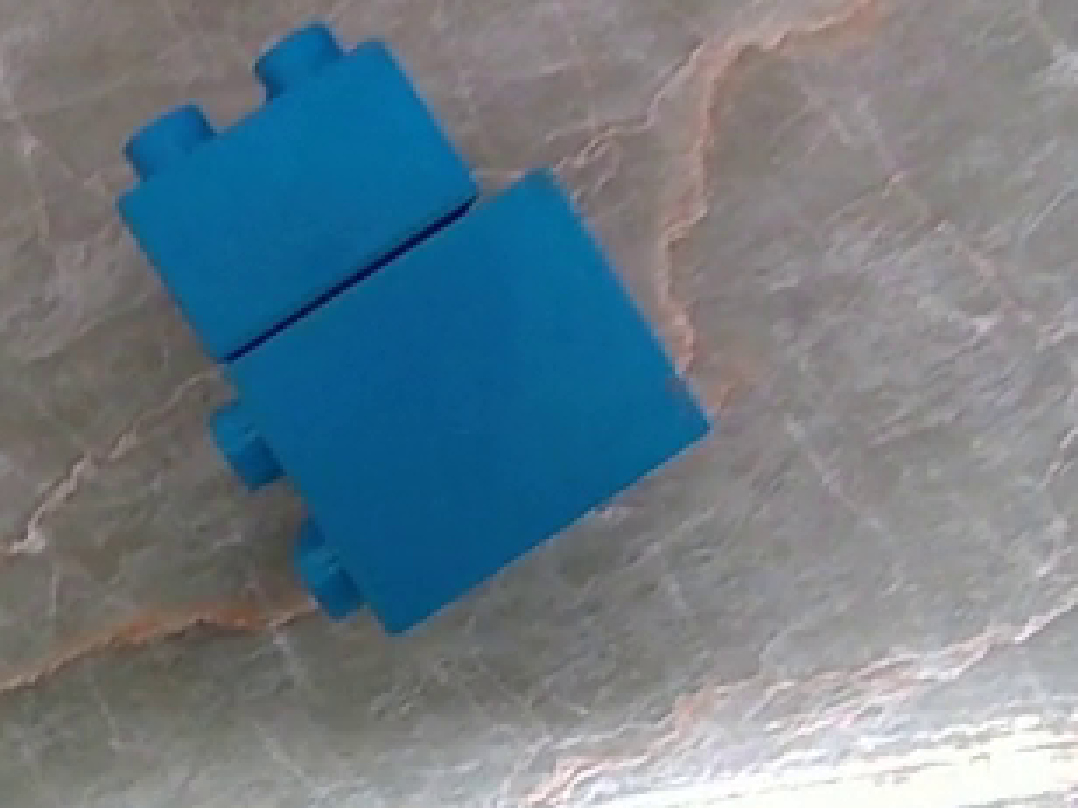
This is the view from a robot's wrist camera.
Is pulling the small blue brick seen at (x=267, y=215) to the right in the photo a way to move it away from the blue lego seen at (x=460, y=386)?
no
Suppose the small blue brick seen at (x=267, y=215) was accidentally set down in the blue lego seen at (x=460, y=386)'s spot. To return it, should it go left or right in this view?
left
